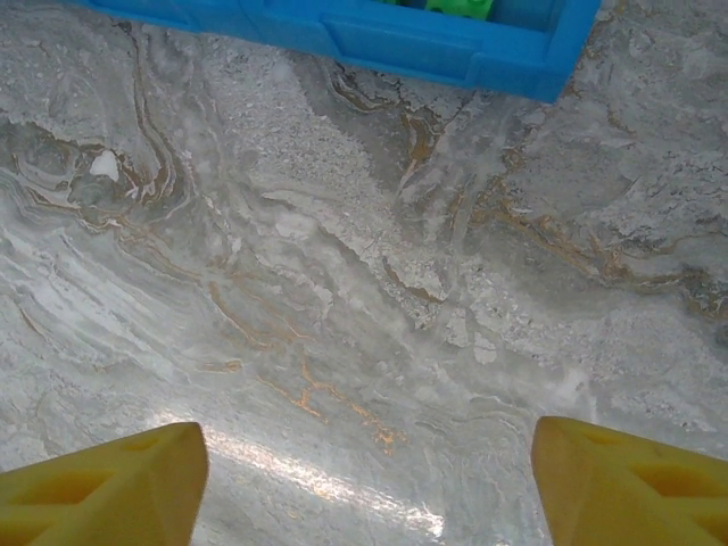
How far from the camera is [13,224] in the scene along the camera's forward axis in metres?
0.290

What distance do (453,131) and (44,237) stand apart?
265mm

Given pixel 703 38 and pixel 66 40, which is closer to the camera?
pixel 703 38

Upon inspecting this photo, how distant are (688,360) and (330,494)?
0.197 metres

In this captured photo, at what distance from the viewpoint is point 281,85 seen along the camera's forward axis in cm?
26.2

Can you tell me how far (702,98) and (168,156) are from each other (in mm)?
296

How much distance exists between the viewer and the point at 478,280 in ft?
0.774

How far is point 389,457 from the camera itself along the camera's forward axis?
0.239m

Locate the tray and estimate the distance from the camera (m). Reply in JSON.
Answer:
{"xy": [398, 40], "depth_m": 0.196}

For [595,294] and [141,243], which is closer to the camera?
[595,294]

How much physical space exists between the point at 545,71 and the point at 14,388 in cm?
35.5

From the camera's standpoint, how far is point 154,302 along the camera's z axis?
0.269m

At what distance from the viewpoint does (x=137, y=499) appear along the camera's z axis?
68mm

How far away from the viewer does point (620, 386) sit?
22.1 cm

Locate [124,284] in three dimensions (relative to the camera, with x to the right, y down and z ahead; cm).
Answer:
(-14.9, 0.7, 27.3)

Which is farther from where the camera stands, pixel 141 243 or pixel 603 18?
pixel 141 243

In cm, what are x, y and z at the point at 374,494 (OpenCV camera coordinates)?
(0.5, 12.0, 24.0)

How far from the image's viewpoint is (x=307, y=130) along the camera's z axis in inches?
10.13
